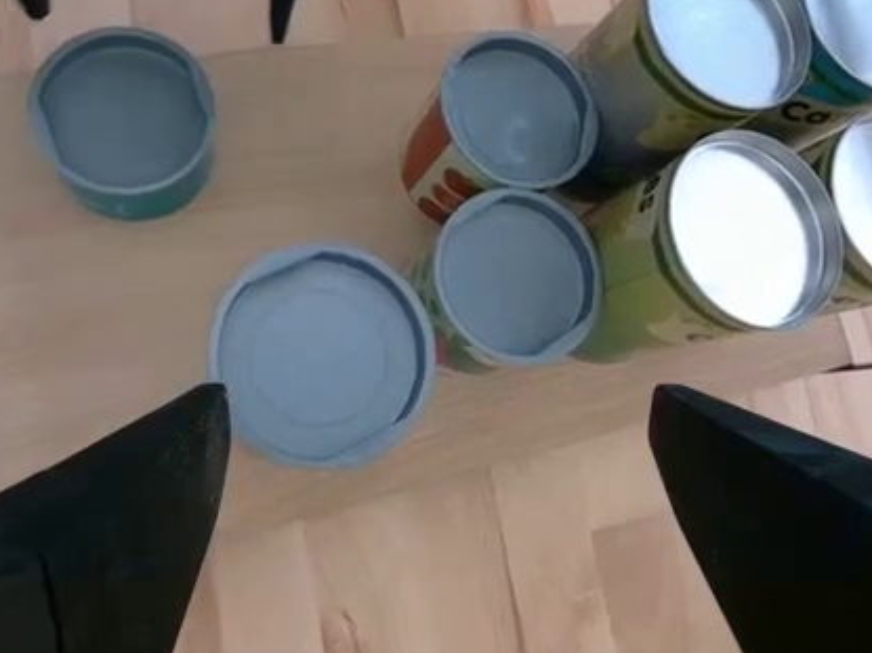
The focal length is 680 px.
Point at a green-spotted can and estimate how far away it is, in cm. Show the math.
Position in the image: (505, 278)
Edges: (492, 192), (517, 364)
Size in pixels = √((517 - 492)² + (364 - 192)²) = 174 px
Physical size ≈ 6.2 cm
Depth = focal length × physical size / size in pixels = 680 × 6.2 / 174 = 24.2 cm
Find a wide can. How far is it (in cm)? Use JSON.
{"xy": [692, 57], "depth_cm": 23.1}
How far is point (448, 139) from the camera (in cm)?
24.8
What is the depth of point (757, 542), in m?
0.082
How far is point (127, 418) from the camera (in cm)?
24.7
